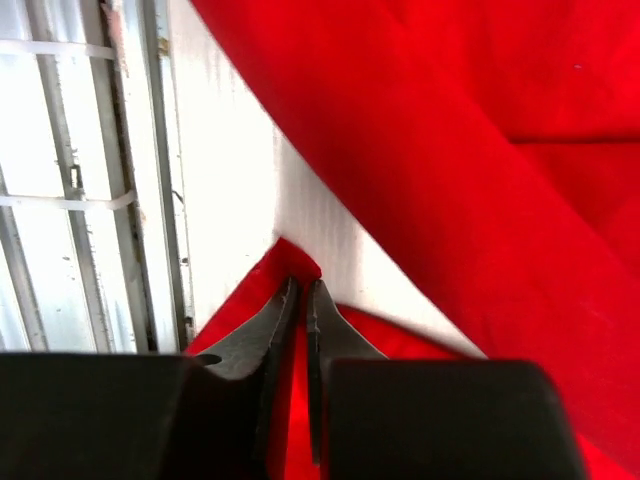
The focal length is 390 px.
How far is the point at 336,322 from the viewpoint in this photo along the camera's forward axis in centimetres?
10.0

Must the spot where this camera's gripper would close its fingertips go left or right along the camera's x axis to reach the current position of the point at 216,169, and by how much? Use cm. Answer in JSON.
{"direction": "left", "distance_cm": 3.0}

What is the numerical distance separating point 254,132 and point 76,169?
6.8 cm

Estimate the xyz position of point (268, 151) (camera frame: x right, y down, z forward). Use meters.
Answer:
(-0.018, -0.033, 0.135)

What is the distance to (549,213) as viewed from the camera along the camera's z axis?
0.432 ft

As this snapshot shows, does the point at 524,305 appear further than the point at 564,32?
Yes

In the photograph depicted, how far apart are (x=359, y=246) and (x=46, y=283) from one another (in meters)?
0.13

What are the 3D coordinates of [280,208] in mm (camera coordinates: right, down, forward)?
(-14, -14, 142)

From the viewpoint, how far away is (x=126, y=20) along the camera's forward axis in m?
0.12

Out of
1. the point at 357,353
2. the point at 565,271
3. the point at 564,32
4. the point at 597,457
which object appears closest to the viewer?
the point at 357,353

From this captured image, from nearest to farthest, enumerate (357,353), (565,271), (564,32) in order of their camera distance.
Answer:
1. (357,353)
2. (564,32)
3. (565,271)

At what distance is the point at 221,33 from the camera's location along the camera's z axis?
0.396 feet

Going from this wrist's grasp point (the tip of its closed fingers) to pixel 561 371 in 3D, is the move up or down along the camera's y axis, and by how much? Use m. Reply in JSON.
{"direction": "down", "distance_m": 0.032}

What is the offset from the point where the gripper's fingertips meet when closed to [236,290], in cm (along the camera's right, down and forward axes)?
(-2.6, 0.1, 0.4)

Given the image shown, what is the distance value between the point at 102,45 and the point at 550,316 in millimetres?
183

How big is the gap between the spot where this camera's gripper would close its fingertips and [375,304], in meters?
0.03

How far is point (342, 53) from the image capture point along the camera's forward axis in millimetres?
119

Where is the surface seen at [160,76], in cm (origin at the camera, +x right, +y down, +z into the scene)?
(-5.3, -5.6, 12.9)

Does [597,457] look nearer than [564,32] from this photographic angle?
No

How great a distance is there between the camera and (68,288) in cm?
15.8

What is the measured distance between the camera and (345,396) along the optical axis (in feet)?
0.10

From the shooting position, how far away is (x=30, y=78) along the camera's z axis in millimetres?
130

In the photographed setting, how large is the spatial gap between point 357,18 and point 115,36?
0.08m

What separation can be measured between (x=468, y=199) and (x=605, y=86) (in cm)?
5.1

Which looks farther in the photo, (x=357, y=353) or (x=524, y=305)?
(x=524, y=305)

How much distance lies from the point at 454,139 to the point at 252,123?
67 mm

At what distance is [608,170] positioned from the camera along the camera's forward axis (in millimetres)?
125
